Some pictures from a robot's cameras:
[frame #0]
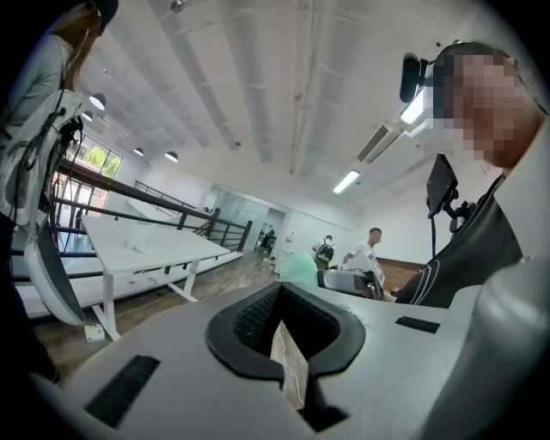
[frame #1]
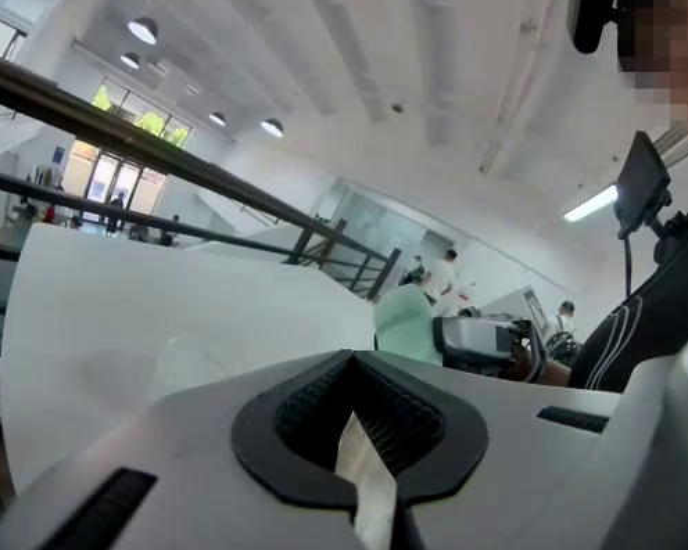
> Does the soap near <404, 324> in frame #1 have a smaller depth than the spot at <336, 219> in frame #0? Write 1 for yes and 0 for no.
1
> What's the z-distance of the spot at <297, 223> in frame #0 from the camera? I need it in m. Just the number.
4.55
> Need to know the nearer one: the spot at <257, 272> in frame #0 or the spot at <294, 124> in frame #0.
spot at <294, 124> in frame #0
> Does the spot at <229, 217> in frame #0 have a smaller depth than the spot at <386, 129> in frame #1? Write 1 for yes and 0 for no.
0
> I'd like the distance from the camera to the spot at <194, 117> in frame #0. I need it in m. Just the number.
3.43
